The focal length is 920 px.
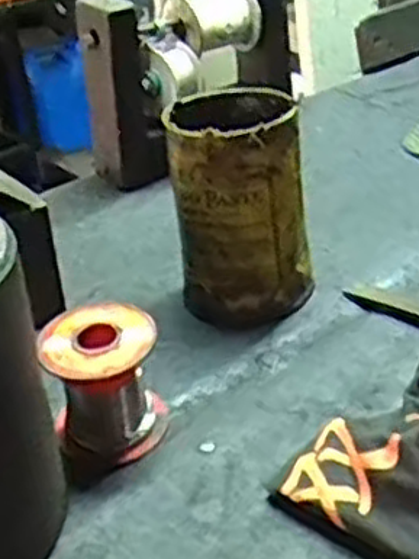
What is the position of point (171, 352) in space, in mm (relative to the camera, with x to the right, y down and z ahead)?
(-20, 38, 500)

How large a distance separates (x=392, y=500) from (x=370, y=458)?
19 millimetres

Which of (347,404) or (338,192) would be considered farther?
(338,192)

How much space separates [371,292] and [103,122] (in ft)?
0.844

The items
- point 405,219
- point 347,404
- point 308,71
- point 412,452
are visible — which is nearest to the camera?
point 412,452

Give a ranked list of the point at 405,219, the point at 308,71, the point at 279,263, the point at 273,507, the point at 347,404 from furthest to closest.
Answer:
the point at 308,71
the point at 405,219
the point at 279,263
the point at 347,404
the point at 273,507

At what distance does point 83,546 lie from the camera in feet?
1.318

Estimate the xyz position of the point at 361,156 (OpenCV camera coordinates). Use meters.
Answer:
(0.120, -0.096, 0.720)

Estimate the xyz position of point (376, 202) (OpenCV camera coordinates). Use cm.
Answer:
(11.6, -5.3, 64.1)

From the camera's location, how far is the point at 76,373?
0.415m

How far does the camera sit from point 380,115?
2.648 ft

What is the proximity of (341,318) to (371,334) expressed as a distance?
0.023 m

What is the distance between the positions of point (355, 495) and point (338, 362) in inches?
4.36

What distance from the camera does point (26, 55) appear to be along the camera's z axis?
280.6cm

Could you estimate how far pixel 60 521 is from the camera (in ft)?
1.342

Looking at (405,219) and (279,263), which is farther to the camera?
(405,219)

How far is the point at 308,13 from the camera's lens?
99.9cm

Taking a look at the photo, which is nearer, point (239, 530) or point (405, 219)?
point (239, 530)

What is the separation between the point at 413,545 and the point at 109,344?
0.153m

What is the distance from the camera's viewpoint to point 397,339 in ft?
1.634

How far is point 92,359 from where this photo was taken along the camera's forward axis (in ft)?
1.368

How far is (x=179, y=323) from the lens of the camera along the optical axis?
0.528 metres

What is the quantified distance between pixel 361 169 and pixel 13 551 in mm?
413
